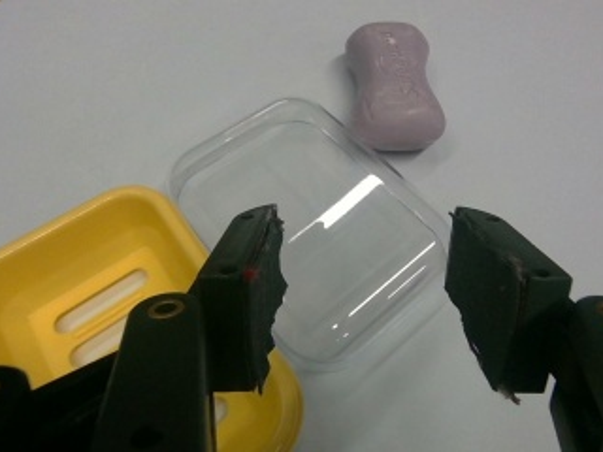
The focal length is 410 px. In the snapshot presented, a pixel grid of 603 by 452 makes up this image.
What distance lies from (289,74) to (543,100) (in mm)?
163

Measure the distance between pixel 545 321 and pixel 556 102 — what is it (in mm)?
231

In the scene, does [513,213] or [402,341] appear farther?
[513,213]

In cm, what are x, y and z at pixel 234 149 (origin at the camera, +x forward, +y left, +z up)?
(23.7, 3.8, 4.4)

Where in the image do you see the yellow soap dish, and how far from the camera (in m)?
[61, 283], 0.185 m

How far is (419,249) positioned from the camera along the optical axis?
0.201 m

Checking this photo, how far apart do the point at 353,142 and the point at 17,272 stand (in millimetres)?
172

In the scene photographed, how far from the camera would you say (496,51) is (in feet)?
0.887

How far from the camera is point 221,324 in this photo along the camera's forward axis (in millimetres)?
78

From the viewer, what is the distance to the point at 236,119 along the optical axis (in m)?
0.249

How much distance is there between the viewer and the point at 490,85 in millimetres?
255

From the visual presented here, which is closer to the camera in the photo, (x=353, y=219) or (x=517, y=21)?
(x=353, y=219)

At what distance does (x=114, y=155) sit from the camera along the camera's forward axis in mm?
239

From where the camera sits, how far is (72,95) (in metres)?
0.264

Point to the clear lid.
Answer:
[321,249]

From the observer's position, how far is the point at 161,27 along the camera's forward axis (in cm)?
29.4

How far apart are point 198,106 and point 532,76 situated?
0.707 feet

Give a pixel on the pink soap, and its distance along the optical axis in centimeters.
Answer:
(394, 85), 21.4 centimeters

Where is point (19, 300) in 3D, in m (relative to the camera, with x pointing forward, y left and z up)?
(0.179, 0.118, -0.031)
